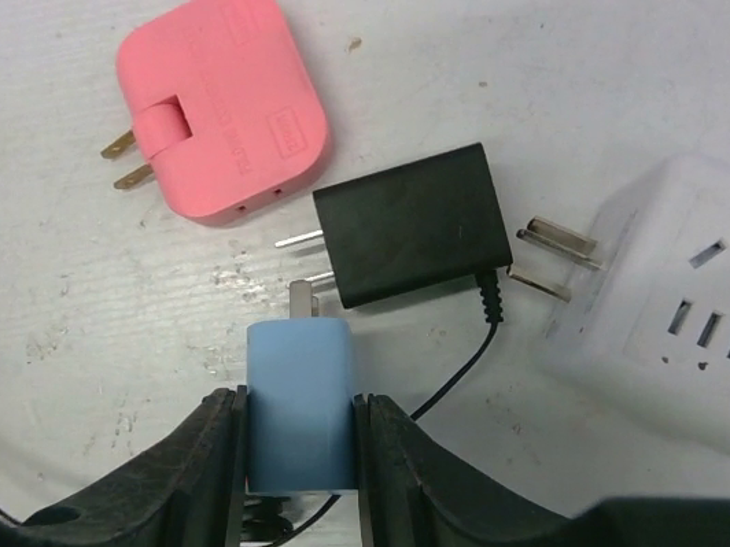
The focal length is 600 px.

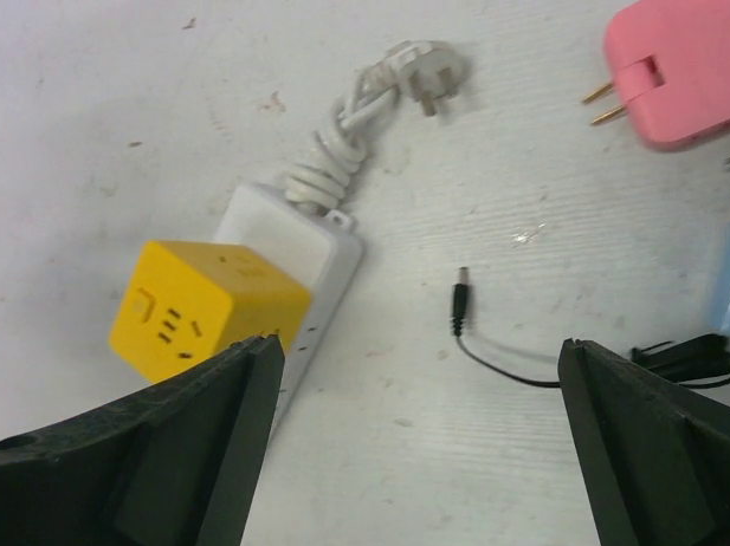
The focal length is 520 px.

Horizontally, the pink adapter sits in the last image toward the right.
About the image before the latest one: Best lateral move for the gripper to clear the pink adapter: right.
